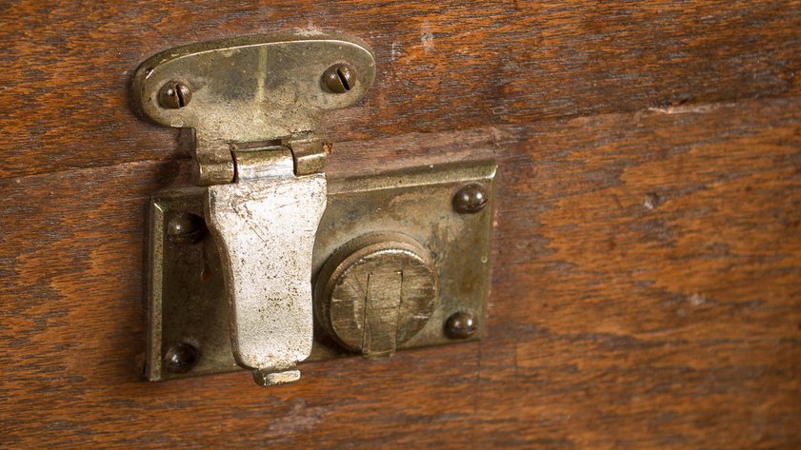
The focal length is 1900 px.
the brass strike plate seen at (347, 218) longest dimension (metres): 0.055
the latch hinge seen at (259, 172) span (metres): 0.051
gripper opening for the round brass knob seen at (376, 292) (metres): 0.020
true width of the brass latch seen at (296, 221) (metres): 0.058
